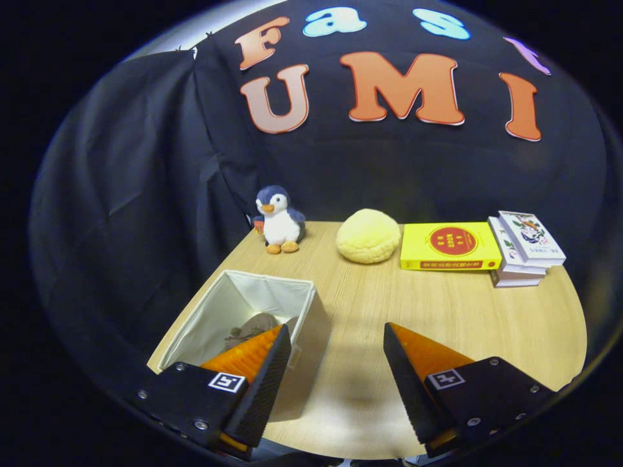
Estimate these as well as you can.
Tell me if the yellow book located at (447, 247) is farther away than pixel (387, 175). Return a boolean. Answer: False
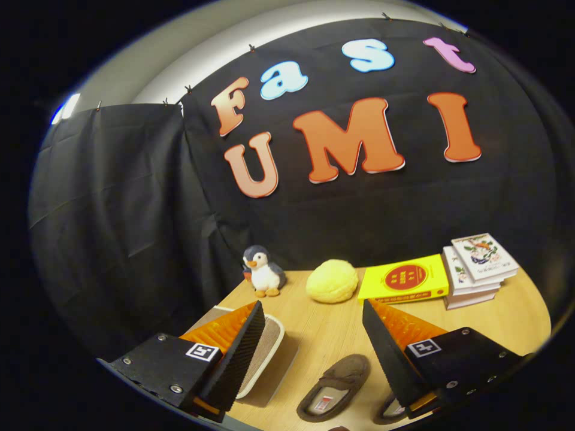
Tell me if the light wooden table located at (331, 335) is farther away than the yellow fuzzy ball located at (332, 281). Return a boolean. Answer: False
